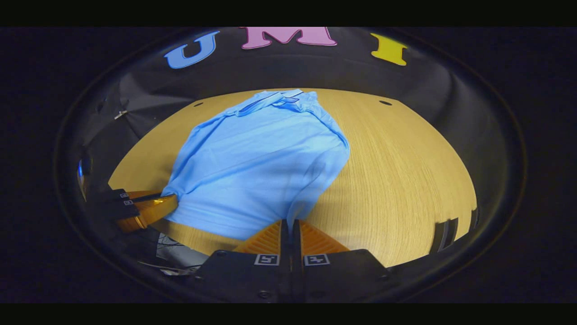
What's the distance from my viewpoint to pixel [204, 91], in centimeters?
54.8 centimeters
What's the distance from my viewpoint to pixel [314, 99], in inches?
15.6 inches
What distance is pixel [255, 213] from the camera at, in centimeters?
16.5 centimeters
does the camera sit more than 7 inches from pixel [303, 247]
No
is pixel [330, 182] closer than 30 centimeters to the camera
Yes
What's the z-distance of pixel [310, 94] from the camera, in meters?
0.432 meters
